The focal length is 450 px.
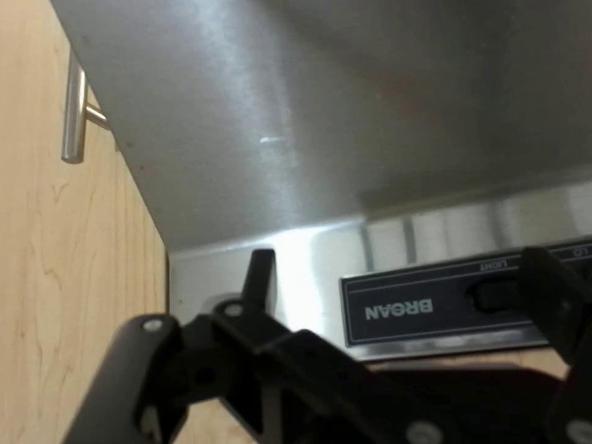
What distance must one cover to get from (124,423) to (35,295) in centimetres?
25.8

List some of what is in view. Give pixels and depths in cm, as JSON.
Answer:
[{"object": "black BROAN control panel", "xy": [399, 309], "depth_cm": 19.8}]

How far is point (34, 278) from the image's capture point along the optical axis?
11.93 inches

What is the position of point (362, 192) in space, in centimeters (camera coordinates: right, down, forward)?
(2.9, -1.3, 19.9)

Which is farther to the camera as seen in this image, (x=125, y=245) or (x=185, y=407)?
(x=125, y=245)

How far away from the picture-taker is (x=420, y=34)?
14.1 cm

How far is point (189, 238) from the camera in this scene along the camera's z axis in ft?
0.785

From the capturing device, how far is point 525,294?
0.154 meters

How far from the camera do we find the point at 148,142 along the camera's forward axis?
0.605 feet

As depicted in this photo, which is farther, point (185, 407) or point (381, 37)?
point (381, 37)

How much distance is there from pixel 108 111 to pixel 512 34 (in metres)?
0.143

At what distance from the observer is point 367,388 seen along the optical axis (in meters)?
0.080

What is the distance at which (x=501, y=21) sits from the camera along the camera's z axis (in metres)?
0.136

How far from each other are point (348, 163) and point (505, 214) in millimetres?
71

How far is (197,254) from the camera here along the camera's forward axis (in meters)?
0.246

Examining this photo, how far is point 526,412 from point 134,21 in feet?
0.484

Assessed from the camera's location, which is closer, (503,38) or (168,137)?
(503,38)

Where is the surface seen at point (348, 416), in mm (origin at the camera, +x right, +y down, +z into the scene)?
(9, 32, 74)
